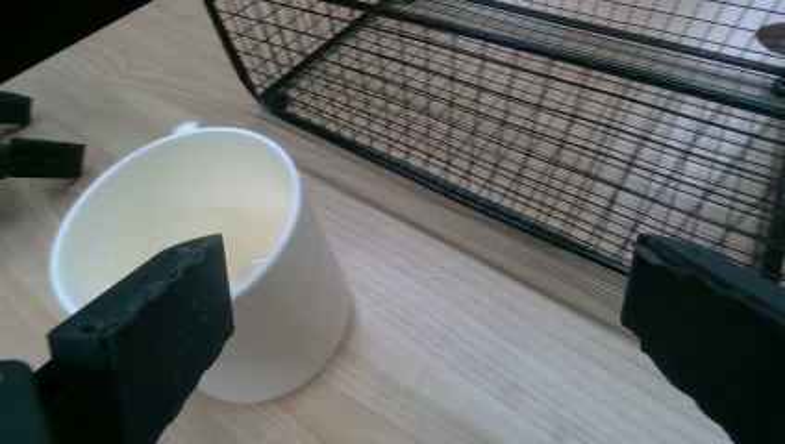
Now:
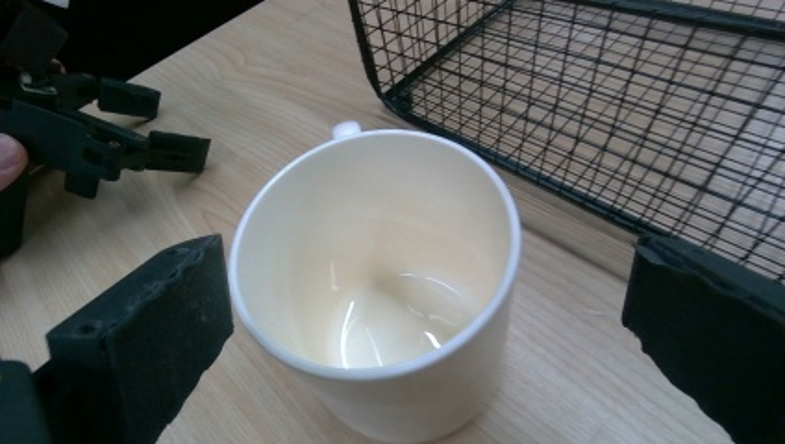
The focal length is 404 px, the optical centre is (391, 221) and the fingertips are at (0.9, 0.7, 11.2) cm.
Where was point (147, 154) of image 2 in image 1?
[8, 161]
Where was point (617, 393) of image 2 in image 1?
[442, 339]
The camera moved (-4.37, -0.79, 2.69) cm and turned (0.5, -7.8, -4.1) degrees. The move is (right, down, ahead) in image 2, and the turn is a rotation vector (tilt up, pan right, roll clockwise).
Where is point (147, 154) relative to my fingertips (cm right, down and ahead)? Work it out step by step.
In image 1: (8, 161)
Lens distortion: small
Corrected for the turn = (8, 161) rotated by (-0.5, 7.8, 4.1) degrees = (106, 148)
Shift in x = 106 - 147 = -41 px
Pixels from centre = 106 - 391 = -285 px
Depth = (focal length * move right - pixels from centre * move ahead) / shift = (404 * (-4.37) - (-285) * 2.69) / (-41) = (-1765.48 - (-766.65)) / (-41) = -998.83 / (-41) = 24.4 cm
Right of the camera ~ -14.9 cm
Down from the camera ~ -4.1 cm
Offset = (right, down, depth) - fingertips = (-14.9, -4.1, 24.4) - (0.9, 0.7, 11.2) = (-15.8, -4.8, 13.2) cm
If I closed now, would that point be between the fingertips? no
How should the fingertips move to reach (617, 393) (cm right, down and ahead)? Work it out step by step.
In image 1: (442, 339)
Lens distortion: small
Corrected for the turn = (442, 339) rotated by (-0.5, 7.8, 4.1) degrees = (490, 351)
Shift in x = 490 - 617 = -127 px
Pixels from centre = 490 - 391 = 99 px
Depth = (focal length * move right - pixels from centre * move ahead) / shift = (404 * (-4.37) - 99 * 2.69) / (-127) = (-1765.48 - 266.31) / (-127) = -2031.79 / (-127) = 16.0 cm
Right of the camera = (x - centre x) * depth / focal length = (617 - 391) * 16.0 / 404 = 9.0 cm
Down from the camera = (y - centre y) * depth / focal length = (393 - 221) * 16.0 / 404 = 6.8 cm
Offset = (right, down, depth) - fingertips = (9.0, 6.8, 16.0) - (0.9, 0.7, 11.2) = (8.1, 6.1, 4.8) cm
If I closed now, would that point be between the fingertips? no
